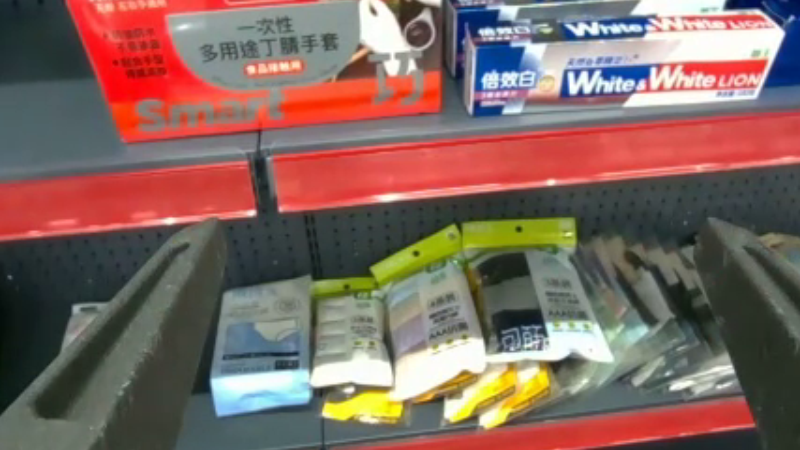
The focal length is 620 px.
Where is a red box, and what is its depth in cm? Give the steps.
Location: (259, 27)
Opposite edges: (82, 40), (439, 14)
Size in the image = sqrt((439 - 82)**2 + (40 - 14)**2) = 358 px
Physical size ~ 22.8 cm
Distance from the camera = focal length * physical size / size in the image = 620 * 22.8 / 358 = 39.5 cm
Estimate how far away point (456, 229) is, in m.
0.839
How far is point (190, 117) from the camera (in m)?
0.430
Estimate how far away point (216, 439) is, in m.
0.720
